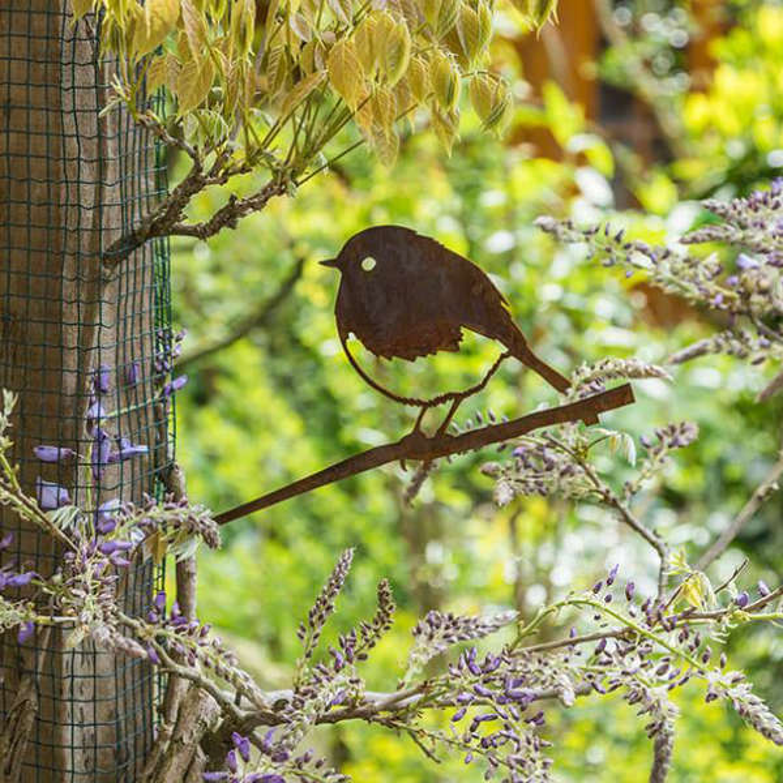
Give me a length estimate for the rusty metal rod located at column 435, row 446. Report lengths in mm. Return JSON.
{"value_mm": 260}

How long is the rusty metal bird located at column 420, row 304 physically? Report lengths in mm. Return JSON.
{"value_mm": 181}

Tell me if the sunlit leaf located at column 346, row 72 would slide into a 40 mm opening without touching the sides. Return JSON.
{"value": true}

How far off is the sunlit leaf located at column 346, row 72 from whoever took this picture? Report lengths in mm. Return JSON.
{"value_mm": 1006}

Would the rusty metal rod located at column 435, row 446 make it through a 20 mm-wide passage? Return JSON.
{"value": true}

